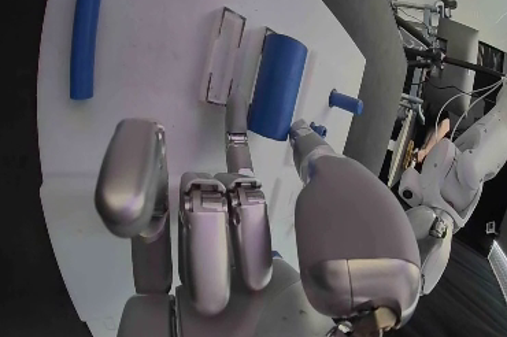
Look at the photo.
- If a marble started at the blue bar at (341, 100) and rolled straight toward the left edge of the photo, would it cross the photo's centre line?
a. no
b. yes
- b.
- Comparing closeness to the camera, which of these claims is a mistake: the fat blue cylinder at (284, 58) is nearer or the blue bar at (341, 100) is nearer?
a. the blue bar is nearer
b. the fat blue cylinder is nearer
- a.
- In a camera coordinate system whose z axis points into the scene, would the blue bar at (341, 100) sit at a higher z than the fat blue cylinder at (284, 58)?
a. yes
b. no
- a.
